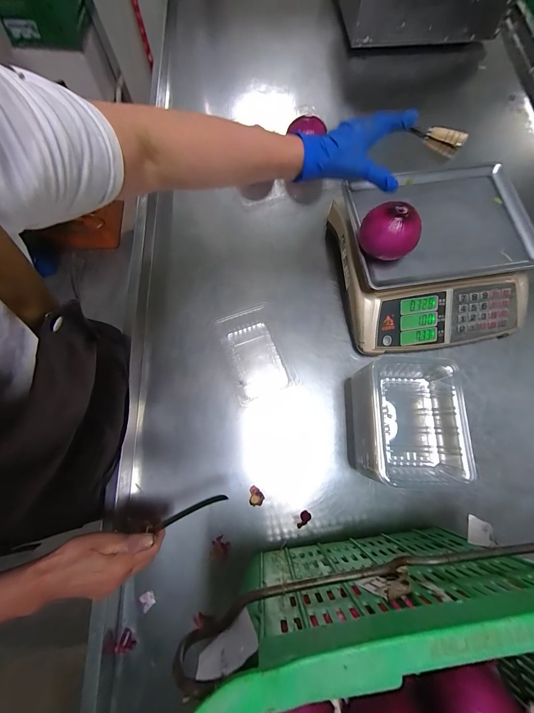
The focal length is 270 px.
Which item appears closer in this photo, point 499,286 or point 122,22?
point 499,286

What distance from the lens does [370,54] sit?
825mm

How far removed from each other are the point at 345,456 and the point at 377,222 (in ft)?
1.360

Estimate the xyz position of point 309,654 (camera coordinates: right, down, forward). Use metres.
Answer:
(0.028, 0.196, 0.178)

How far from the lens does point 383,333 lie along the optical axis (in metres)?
0.520

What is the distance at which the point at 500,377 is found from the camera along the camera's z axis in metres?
0.562

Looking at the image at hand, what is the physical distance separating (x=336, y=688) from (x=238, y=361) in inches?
16.91

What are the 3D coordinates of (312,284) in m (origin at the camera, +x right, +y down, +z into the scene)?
(0.103, -0.165, 0.618)

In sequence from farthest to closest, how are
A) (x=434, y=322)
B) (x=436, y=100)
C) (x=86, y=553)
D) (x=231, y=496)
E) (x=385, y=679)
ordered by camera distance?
1. (x=436, y=100)
2. (x=434, y=322)
3. (x=231, y=496)
4. (x=86, y=553)
5. (x=385, y=679)

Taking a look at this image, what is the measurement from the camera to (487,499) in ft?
1.617

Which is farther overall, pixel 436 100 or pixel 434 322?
pixel 436 100

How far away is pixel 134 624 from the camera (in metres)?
0.442

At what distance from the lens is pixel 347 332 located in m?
0.571

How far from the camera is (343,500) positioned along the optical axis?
490 mm

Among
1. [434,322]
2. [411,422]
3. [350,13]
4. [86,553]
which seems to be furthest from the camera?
[350,13]

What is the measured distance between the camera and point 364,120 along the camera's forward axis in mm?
364

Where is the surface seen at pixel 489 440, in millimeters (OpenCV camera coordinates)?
(431, 163, 523)

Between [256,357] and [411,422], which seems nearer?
[411,422]

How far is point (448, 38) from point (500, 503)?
1.267 meters

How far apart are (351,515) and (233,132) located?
60.7cm

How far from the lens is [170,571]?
0.457 m

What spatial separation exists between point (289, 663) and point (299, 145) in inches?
19.52

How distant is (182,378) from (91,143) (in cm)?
40.0
